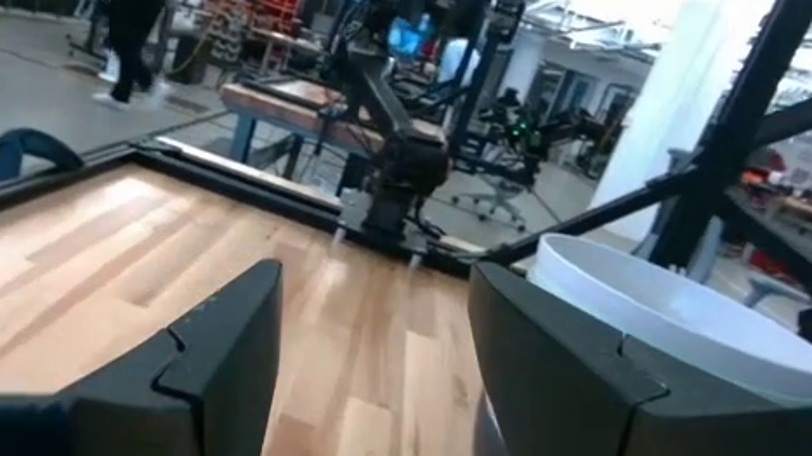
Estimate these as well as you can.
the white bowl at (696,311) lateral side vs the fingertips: right
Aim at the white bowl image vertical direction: down
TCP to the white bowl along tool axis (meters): 0.211
